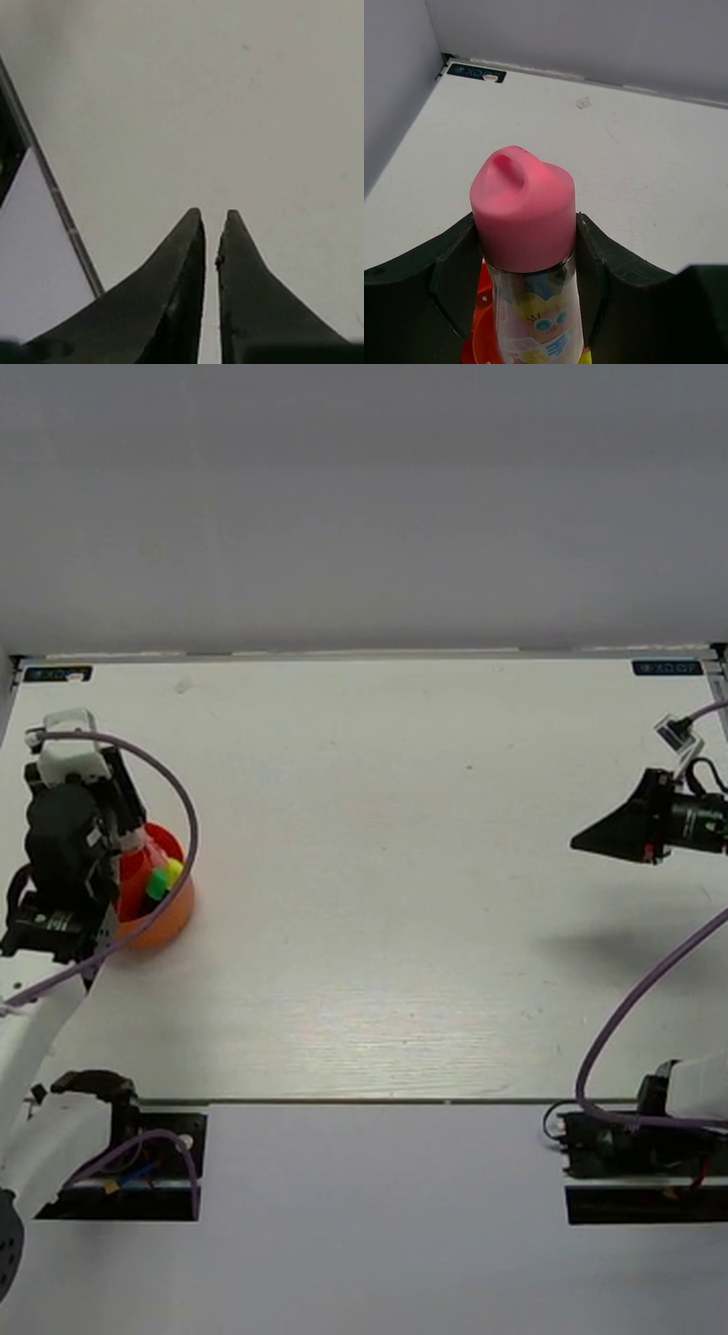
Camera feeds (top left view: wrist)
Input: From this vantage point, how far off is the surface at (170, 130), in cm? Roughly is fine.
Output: 47 centimeters.
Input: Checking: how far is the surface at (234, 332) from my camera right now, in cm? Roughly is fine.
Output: 8 centimeters.
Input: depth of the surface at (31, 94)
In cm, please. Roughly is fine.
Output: 67 centimeters.
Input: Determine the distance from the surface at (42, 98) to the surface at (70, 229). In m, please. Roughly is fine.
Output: 0.15 meters.
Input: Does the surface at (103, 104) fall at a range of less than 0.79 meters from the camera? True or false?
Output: True.
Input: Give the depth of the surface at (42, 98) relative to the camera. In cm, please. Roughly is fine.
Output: 65 centimeters.
